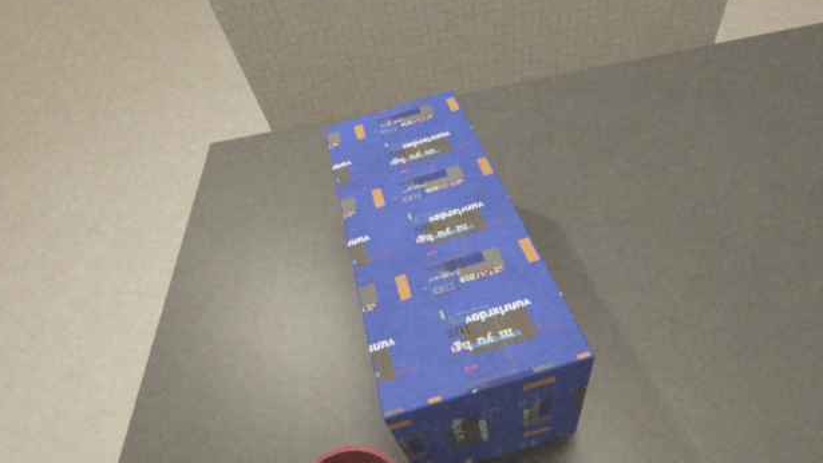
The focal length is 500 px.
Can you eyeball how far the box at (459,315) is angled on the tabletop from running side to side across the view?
76°.
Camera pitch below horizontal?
50°.
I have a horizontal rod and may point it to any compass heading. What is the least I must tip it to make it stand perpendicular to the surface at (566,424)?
0°.
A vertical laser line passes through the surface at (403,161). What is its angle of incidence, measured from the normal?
0°.
